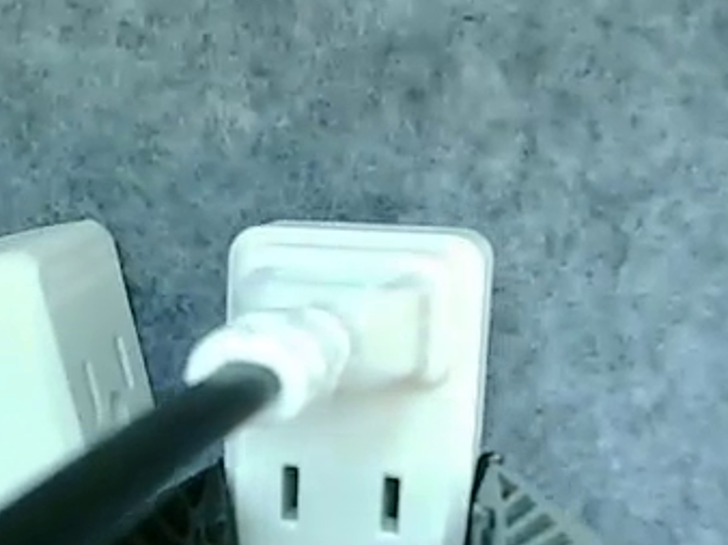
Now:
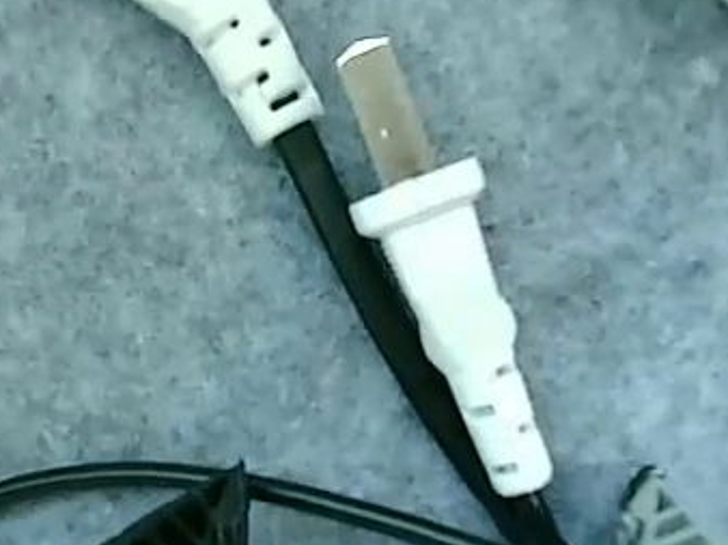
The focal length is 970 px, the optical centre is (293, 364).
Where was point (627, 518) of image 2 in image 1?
on the gripper
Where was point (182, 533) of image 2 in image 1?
on the gripper
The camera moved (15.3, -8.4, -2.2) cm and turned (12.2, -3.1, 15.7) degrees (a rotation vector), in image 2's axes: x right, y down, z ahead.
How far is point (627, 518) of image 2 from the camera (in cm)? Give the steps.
In image 1: it moves with the camera, so can't triangulate
Estimated depth ≈ 11.2 cm
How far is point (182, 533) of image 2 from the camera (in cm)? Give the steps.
In image 1: it moves with the camera, so can't triangulate
Estimated depth ≈ 11.5 cm
